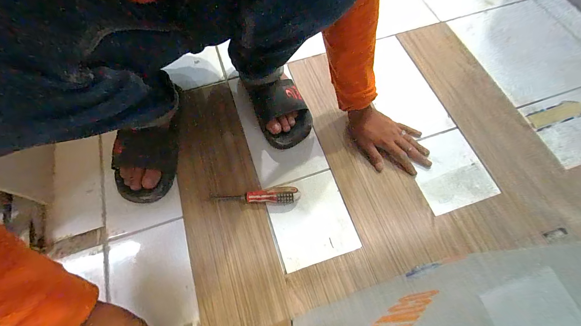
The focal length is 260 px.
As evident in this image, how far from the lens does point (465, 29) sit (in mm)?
753

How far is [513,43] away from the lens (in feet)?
2.410

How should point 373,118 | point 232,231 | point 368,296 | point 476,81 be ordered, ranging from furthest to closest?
point 476,81 > point 373,118 > point 232,231 > point 368,296

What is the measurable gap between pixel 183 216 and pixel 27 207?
11.31 inches

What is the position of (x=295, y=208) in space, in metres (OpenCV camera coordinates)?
(0.010, 0.089, 0.505)

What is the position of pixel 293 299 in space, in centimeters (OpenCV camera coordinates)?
(0.6, 23.5, 43.9)

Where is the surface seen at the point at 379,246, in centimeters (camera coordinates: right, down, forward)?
(16.8, 15.7, 47.8)

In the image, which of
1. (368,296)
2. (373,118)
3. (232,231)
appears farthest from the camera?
(373,118)

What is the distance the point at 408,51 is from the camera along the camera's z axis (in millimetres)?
667

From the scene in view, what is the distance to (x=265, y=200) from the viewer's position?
19.12 inches

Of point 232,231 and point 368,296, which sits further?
point 232,231

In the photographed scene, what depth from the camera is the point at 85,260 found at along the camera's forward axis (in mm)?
465

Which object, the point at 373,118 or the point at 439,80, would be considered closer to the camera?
the point at 373,118

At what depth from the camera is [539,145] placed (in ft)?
1.749

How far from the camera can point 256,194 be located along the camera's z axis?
48.9 cm

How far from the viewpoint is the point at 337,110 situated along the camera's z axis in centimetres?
57.2

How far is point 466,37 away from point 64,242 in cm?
111.5

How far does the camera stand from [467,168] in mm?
549

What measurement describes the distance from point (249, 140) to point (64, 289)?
0.377 m

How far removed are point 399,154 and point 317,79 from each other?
0.263m

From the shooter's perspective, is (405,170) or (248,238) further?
(405,170)

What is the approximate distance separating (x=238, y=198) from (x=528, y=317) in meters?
0.614

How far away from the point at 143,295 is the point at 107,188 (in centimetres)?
22.6
